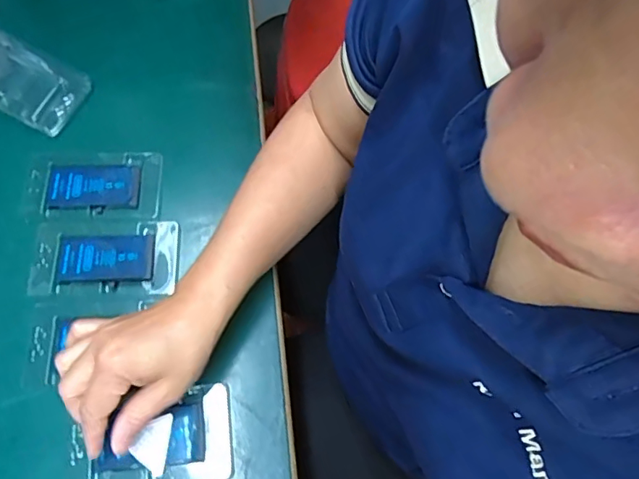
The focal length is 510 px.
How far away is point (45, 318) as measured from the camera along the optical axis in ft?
1.403

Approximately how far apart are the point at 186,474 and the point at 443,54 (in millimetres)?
346

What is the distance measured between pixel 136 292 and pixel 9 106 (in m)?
0.242

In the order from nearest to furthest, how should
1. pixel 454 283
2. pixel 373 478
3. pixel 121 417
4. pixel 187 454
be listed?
pixel 454 283 → pixel 121 417 → pixel 187 454 → pixel 373 478

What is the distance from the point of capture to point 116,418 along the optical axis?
0.354 metres

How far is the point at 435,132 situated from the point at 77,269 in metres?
0.340

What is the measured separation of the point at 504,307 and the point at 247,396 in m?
0.254

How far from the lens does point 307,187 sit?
0.423 m

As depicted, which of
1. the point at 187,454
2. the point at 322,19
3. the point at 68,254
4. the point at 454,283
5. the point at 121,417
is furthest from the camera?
the point at 322,19

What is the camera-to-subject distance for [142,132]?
52.3cm

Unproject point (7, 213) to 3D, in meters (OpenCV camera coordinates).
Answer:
(-0.294, -0.025, 0.466)

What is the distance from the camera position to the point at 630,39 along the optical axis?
0.211 feet

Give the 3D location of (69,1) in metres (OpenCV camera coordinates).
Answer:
(-0.284, -0.270, 0.564)

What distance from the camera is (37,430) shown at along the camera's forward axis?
0.396 meters

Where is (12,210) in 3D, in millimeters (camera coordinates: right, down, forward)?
(-290, -27, 467)

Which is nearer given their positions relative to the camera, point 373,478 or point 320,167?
point 320,167

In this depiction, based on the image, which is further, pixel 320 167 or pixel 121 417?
pixel 320 167

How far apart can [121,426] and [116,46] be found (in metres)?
0.406

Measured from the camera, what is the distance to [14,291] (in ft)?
1.428

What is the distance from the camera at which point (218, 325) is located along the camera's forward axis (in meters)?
0.375

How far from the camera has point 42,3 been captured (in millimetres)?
552

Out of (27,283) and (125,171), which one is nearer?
(27,283)

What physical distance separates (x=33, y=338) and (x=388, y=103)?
34.5cm
